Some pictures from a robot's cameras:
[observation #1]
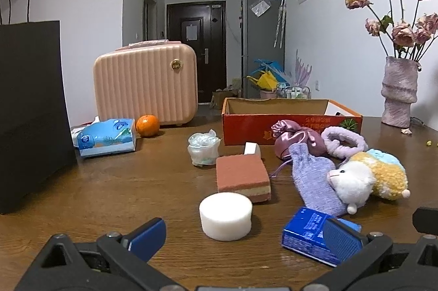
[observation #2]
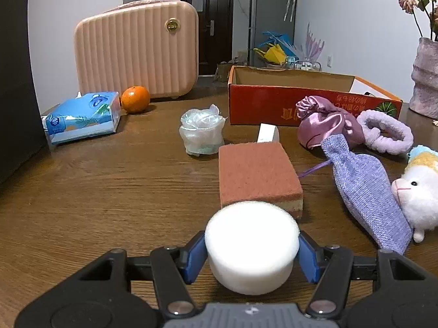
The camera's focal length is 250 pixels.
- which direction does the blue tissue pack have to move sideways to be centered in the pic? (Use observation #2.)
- Right.
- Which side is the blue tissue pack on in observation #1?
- Right.
